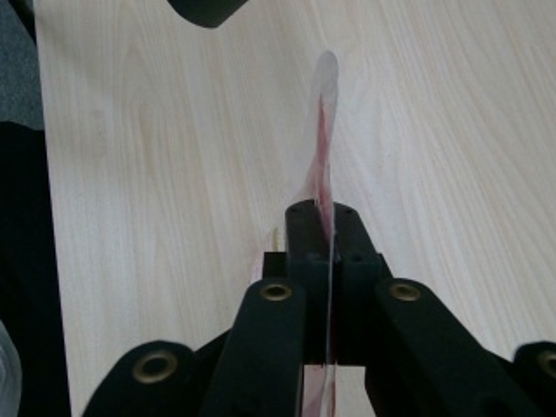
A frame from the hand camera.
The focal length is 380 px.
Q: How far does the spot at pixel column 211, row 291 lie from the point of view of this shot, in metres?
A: I'd estimate 0.260 m.
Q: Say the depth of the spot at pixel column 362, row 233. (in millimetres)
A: Maybe 90 mm.
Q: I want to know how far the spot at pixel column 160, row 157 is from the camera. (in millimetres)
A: Depth: 280 mm.
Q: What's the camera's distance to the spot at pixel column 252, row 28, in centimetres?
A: Depth: 31.6 cm.
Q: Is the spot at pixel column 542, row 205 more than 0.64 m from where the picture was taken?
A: No
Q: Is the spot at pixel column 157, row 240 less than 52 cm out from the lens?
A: Yes
